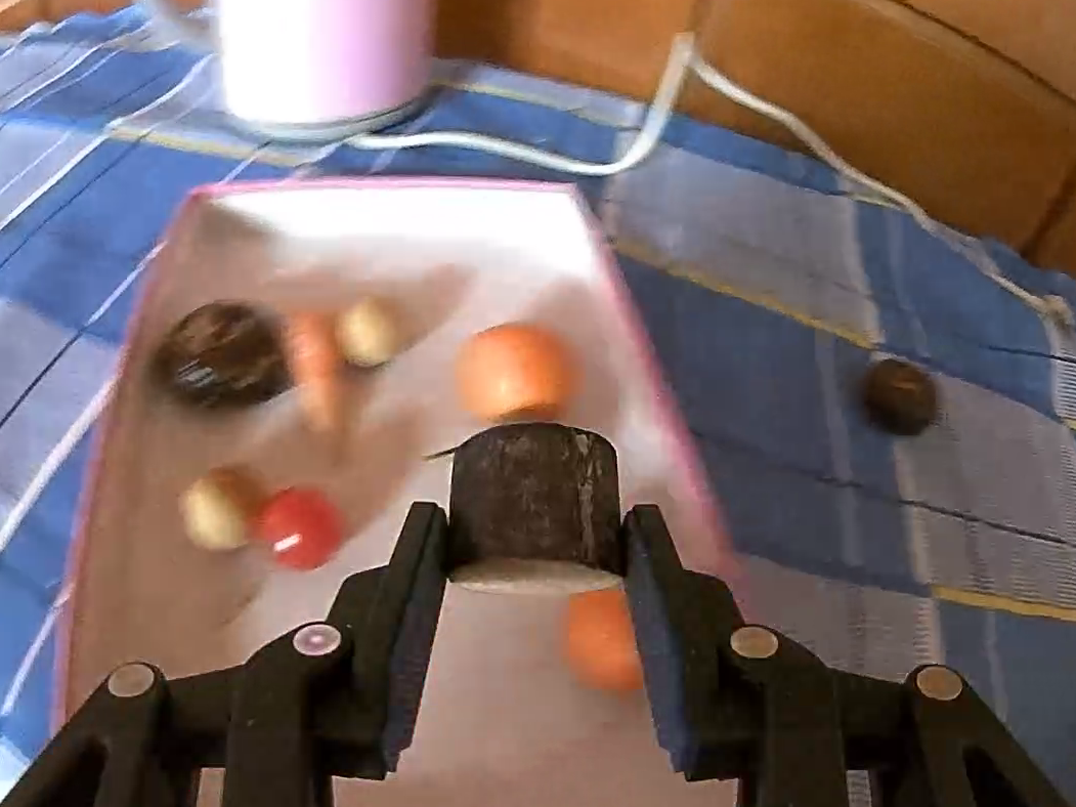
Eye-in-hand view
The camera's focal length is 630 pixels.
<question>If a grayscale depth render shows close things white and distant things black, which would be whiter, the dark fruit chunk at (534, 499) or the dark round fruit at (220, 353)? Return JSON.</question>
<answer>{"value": "the dark fruit chunk"}</answer>
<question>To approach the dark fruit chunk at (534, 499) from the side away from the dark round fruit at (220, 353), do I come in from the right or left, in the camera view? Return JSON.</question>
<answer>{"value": "right"}</answer>
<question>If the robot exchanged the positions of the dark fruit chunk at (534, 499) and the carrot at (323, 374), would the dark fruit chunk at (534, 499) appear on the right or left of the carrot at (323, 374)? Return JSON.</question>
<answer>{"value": "left"}</answer>
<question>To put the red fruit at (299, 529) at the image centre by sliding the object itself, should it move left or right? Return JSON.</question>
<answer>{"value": "right"}</answer>
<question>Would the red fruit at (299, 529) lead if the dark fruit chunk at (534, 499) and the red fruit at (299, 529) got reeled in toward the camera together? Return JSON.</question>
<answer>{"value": "no"}</answer>
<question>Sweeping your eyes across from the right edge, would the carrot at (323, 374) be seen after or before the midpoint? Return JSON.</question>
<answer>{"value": "after"}</answer>
